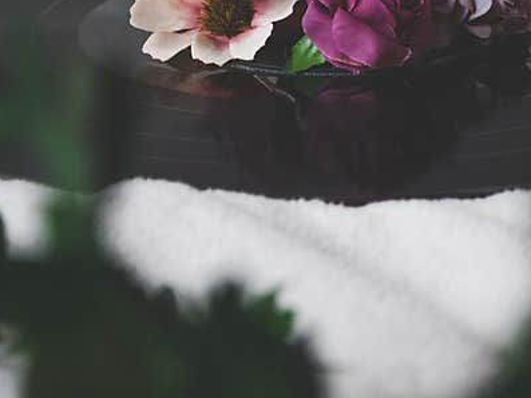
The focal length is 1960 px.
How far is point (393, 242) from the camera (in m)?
0.469
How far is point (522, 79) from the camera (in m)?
0.534
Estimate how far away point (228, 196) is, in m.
0.478
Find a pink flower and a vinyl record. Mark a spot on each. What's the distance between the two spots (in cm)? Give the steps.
Pink flower: pixel (206, 10), depth ≈ 54.2 cm
Vinyl record: pixel (364, 126), depth ≈ 50.3 cm
Difference across the image ≈ 5.3 cm
Depth difference = 54.2 - 50.3 = 3.9 cm
Total distance = sqrt(difference across the image^2 + depth difference^2) = sqrt(5.3^2 + 3.9^2) = 6.6 cm
